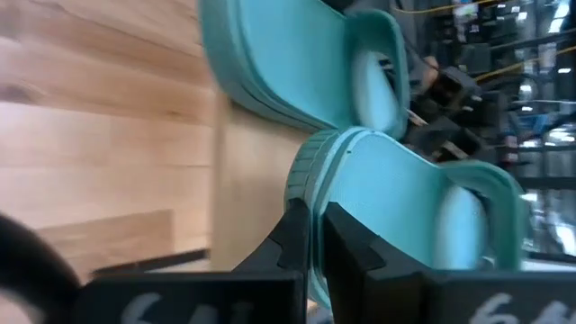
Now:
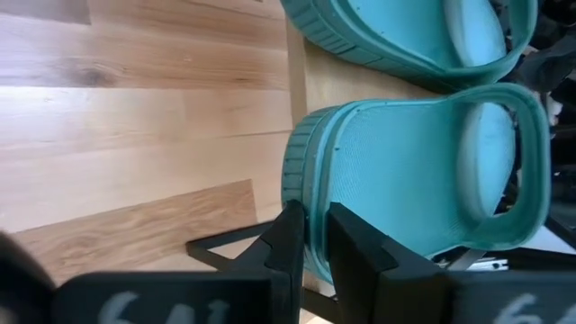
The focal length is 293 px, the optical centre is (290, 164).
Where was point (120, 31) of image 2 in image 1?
[53, 53]
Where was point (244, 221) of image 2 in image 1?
[159, 252]
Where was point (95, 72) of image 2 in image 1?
[19, 88]
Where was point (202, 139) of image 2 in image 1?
[126, 165]
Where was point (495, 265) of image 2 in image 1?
hidden
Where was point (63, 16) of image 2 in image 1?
out of view
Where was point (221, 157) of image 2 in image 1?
[144, 185]
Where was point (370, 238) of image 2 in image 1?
on the gripper
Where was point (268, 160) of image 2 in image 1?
[191, 191]
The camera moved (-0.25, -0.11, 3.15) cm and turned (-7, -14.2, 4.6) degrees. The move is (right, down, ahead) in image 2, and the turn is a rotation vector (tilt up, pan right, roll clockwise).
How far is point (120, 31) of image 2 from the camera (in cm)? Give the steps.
Same point in image 1: (53, 53)
Lens distortion: small
Without the rotation = (53, 53) rotated by (7, 14.2, -4.6) degrees = (139, 46)
Disparity in x = 139 − 120 = 19 px
Pixels from centre = 139 − 290 = -151 px
Depth = (focal length × move right − pixels from centre × move ahead) ÷ disparity = (293 × (-0.25) − (-151) × 3.15) ÷ 19 = (-73.25 − (-475.65)) ÷ 19 = 402.4 ÷ 19 = 21.2 cm
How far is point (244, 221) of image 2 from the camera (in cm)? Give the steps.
Same point in image 1: (159, 252)
Lens distortion: small
Without the rotation = (159, 252) rotated by (7, 14.2, -4.6) degrees = (247, 216)
Disparity in y = 216 − 221 = -5 px, too small to triangulate
Depth by eye ≈ 29.3 cm
